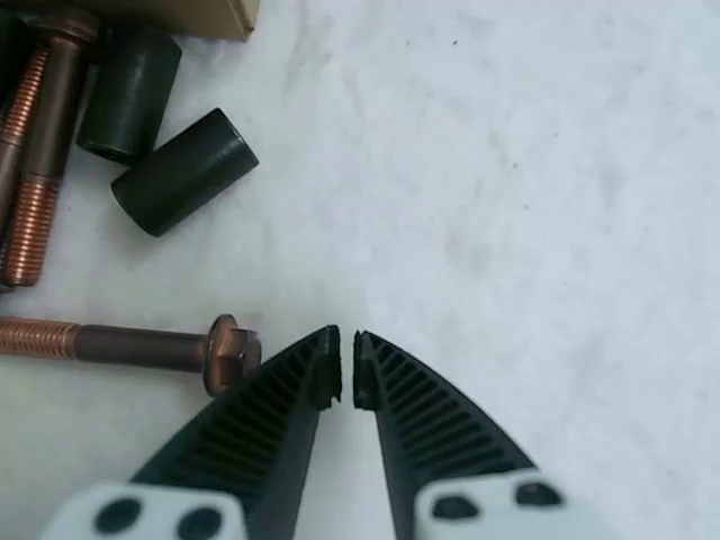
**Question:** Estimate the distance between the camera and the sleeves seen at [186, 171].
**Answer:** approximately 13.1 cm

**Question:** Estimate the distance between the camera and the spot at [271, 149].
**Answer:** approximately 14.4 cm

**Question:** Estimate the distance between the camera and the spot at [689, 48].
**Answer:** approximately 14.8 cm

